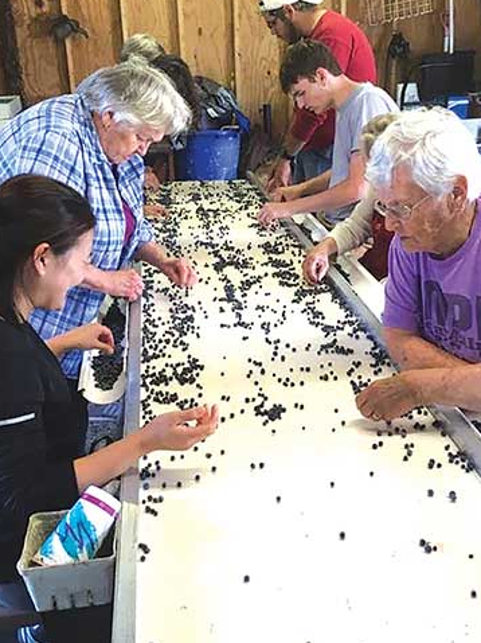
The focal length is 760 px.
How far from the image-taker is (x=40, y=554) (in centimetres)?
120

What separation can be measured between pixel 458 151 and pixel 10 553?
4.00 ft

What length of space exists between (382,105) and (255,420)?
60.8 inches

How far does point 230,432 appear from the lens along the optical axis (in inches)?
62.1

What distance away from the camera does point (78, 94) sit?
2.29 meters

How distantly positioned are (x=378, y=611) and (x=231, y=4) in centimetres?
501

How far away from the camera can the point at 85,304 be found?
7.75 feet

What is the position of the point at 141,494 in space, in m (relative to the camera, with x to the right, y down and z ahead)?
(-0.18, 0.31, 1.37)

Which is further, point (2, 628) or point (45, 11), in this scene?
point (45, 11)

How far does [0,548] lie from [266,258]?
152cm

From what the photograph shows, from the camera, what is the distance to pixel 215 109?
492 cm

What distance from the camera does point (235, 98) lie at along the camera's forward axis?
5534mm

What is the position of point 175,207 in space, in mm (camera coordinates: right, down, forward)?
(-309, -539, 3593)

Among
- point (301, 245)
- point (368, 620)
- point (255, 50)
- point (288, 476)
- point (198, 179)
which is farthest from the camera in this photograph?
point (255, 50)

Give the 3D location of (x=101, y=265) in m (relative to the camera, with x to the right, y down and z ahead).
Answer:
(-0.45, -0.18, 2.44)

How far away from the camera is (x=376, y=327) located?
2.05 m

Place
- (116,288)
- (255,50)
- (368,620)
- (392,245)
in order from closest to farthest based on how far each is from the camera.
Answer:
(368,620) → (392,245) → (116,288) → (255,50)

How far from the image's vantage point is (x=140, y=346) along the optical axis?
2.03 m

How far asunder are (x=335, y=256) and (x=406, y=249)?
0.87 m

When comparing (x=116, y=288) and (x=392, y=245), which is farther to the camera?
(x=116, y=288)

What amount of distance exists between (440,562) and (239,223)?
2.24 metres

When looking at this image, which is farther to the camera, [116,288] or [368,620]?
[116,288]

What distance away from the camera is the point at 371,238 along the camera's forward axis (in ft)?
8.71
